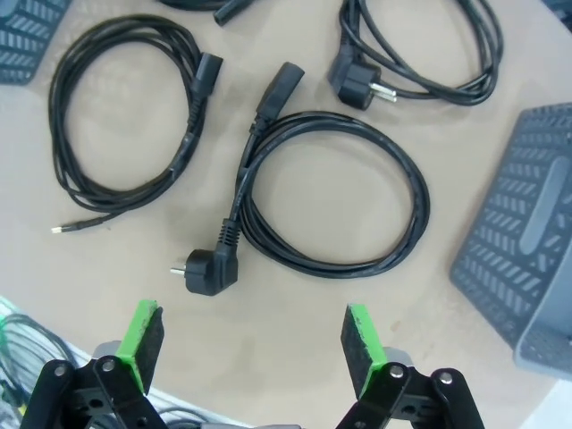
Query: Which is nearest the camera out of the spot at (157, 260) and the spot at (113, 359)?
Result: the spot at (113, 359)
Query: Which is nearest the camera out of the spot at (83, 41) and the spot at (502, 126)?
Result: the spot at (83, 41)
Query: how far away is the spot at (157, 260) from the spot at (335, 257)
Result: approximately 158 millimetres
